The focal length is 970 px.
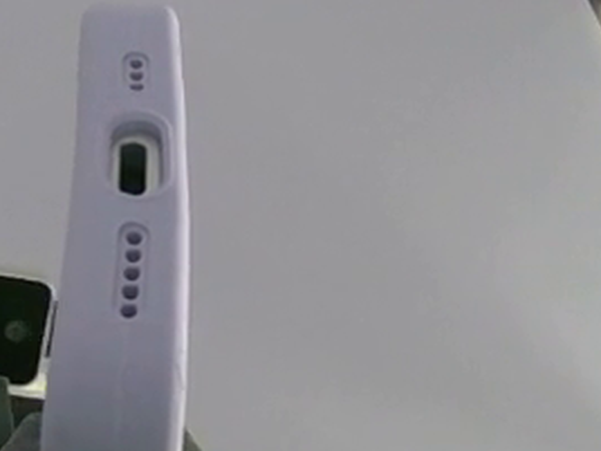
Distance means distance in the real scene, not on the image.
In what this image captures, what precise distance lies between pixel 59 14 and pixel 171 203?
2.322 ft

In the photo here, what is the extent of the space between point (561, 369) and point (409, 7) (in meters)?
0.328

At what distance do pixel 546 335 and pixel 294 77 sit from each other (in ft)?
0.996

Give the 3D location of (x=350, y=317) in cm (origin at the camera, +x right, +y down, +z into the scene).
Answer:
(3.8, 7.6, 81.1)

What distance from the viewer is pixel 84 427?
3.29 inches

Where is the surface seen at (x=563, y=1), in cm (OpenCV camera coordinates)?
(21.3, -18.5, 87.6)

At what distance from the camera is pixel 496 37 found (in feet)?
2.810

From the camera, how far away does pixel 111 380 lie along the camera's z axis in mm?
85

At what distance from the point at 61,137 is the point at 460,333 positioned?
36.7 cm

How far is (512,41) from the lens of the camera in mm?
860

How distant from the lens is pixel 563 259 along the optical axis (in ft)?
2.834

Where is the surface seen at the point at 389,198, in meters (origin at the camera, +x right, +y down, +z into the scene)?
(0.068, -0.021, 0.825)

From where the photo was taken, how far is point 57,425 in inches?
3.28

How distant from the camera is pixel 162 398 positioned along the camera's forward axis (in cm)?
8.6

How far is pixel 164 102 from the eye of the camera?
0.353 ft

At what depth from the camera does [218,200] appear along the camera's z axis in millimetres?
786

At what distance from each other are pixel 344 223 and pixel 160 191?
0.715 metres

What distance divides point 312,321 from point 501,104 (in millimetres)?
240
